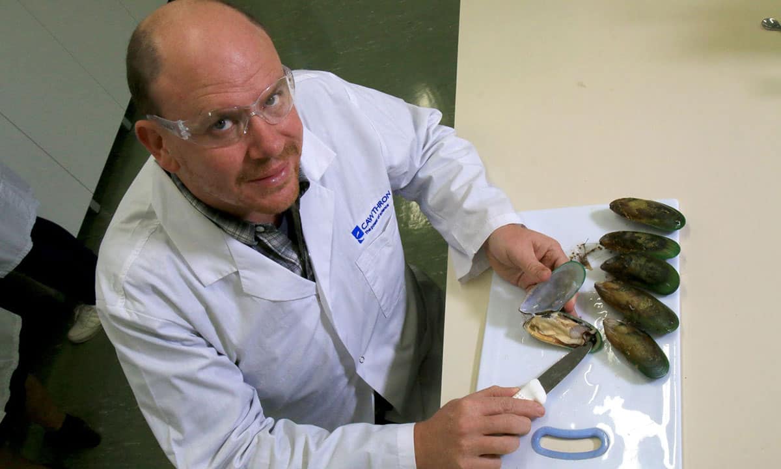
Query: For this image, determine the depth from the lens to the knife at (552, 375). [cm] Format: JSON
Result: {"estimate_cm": 77.0}
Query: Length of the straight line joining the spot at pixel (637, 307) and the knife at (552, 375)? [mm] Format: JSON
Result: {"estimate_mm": 121}
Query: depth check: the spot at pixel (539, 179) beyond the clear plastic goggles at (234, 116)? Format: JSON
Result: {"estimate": true}
